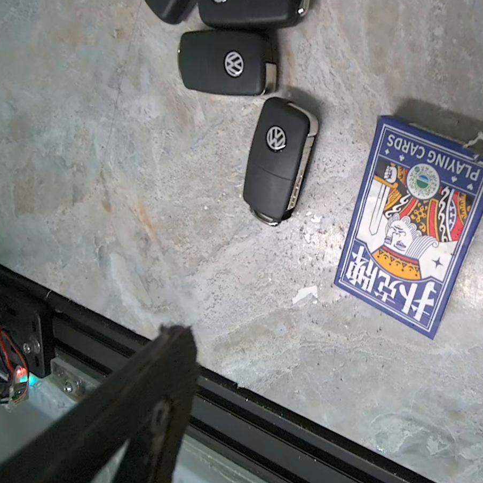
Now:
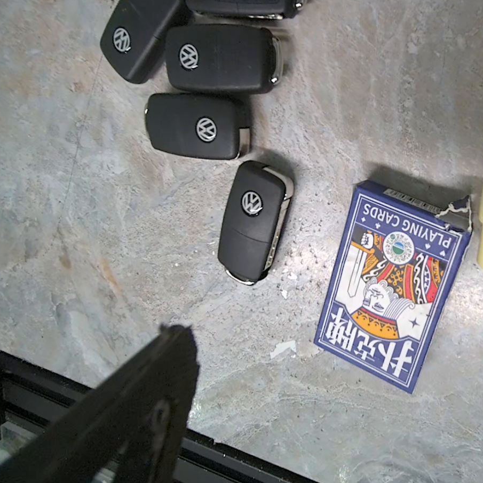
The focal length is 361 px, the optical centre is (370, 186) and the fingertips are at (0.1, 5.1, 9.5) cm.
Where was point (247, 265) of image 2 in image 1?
[271, 203]
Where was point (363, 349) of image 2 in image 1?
[383, 290]
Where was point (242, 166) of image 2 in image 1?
[267, 102]
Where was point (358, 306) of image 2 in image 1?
[380, 244]
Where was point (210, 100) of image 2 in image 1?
[238, 33]
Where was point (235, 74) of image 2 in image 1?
[262, 5]
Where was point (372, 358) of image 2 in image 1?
[393, 300]
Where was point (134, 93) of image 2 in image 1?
[169, 36]
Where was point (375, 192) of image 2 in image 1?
[400, 122]
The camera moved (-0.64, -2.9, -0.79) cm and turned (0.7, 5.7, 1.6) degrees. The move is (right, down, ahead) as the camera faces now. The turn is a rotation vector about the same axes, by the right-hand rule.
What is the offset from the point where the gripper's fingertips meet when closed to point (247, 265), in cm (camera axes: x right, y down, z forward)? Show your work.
Match in image 1: (271, 203)
Lens distortion: small, but non-square pixels can throw off triangulation
Estimated depth ≈ 20.7 cm
Right of the camera ≈ -7.1 cm
Down from the camera ≈ 4.2 cm
Offset = (right, down, depth) − fingertips = (-7.1, 4.2, 20.7) − (0.1, 5.1, 9.5) = (-7.2, -0.9, 11.2) cm
If I closed now, would that point be between the fingertips? no
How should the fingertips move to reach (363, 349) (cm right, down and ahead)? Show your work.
Match in image 1: (383, 290)
Lens distortion: small, but non-square pixels can throw off triangulation
Estimated depth ≈ 18.8 cm
Right of the camera ≈ -0.4 cm
Down from the camera ≈ 7.9 cm
Offset = (right, down, depth) − fingertips = (-0.4, 7.9, 18.8) − (0.1, 5.1, 9.5) = (-0.5, 2.8, 9.3) cm
If I closed now, would that point be between the fingertips? no
